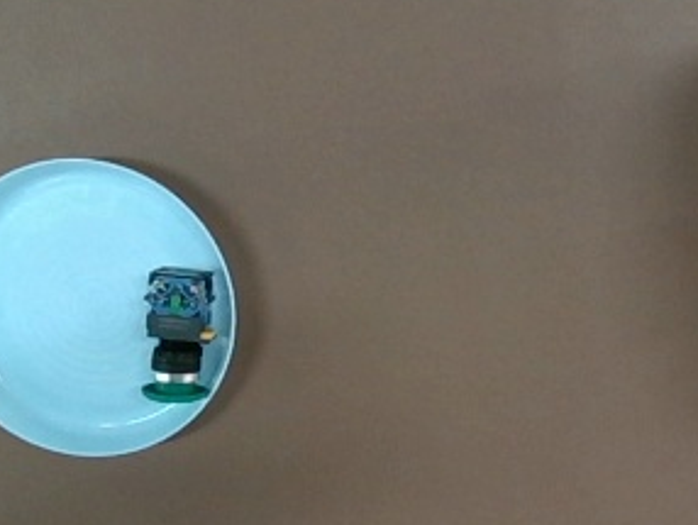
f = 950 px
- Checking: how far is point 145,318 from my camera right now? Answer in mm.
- Approximately 598 millimeters.
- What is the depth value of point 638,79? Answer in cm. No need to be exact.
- Around 55 centimeters.
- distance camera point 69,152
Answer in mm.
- Close to 590 millimeters.
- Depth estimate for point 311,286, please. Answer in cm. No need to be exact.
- It's roughly 59 centimeters from the lens.
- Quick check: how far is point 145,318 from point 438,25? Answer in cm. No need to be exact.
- About 25 centimeters, straight-line.
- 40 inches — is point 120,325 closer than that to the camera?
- yes
